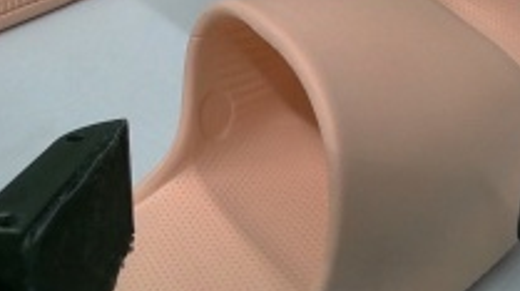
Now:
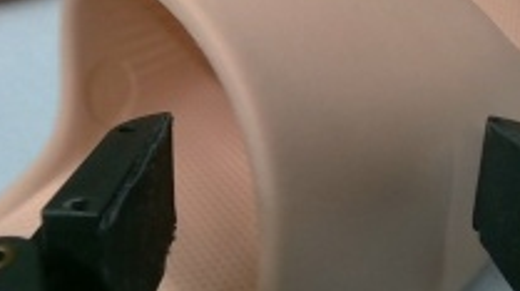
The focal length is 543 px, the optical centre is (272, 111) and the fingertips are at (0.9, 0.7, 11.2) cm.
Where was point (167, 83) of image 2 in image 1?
[256, 110]
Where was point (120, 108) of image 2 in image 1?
[222, 128]
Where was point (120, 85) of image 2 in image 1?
[223, 111]
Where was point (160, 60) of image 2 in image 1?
[252, 93]
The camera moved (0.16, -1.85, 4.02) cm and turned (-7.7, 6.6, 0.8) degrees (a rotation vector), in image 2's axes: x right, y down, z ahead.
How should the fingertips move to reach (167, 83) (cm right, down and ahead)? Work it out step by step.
Match in image 1: (256, 110)
Lens distortion: small
Corrected for the turn = (256, 110) rotated by (7.7, -6.6, -0.8) degrees = (192, 37)
Shift in y = 37 - 83 = -46 px
Pixels from centre = 37 - 111 = -74 px
Depth = (focal length · move down - pixels from centre · move ahead) / shift = (543 · (-1.85) - (-74) · 4.02) / (-46) = (-1004.55 - (-297.48)) / (-46) = -707.07 / (-46) = 15.4 cm
Right of the camera = (x - centre x) · depth / focal length = (167 - 272) · 15.4 / 543 = -3.0 cm
Down from the camera = (y - centre y) · depth / focal length = (83 - 111) · 15.4 / 543 = -0.8 cm
Offset = (right, down, depth) - fingertips = (-3.0, -0.8, 15.4) - (0.9, 0.7, 11.2) = (-3.9, -1.5, 4.2) cm
Between the fingers? no
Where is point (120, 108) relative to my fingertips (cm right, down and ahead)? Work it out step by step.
Match in image 1: (222, 128)
Lens distortion: small
Corrected for the turn = (222, 128) rotated by (7.7, -6.6, -0.8) degrees = (157, 56)
Shift in y = 56 - 108 = -52 px
Pixels from centre = 56 - 111 = -55 px
Depth = (focal length · move down - pixels from centre · move ahead) / shift = (543 · (-1.85) - (-55) · 4.02) / (-52) = (-1004.55 - (-221.1)) / (-52) = -783.45 / (-52) = 15.1 cm
Right of the camera = (x - centre x) · depth / focal length = (120 - 272) · 15.1 / 543 = -4.2 cm
Down from the camera = (y - centre y) · depth / focal length = (108 - 111) · 15.1 / 543 = -0.1 cm
Offset = (right, down, depth) - fingertips = (-4.2, -0.1, 15.1) - (0.9, 0.7, 11.2) = (-5.1, -0.8, 3.9) cm
Between the fingers? no
